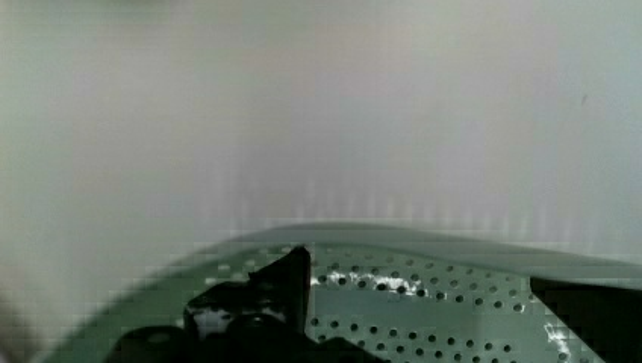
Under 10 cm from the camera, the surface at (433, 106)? no
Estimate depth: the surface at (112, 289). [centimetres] about 19.6 cm
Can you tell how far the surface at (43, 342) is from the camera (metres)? about 0.198 m
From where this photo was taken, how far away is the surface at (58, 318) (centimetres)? about 19.7 cm
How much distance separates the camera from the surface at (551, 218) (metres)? about 0.190 m
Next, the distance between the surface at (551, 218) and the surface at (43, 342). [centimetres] about 21.8 cm
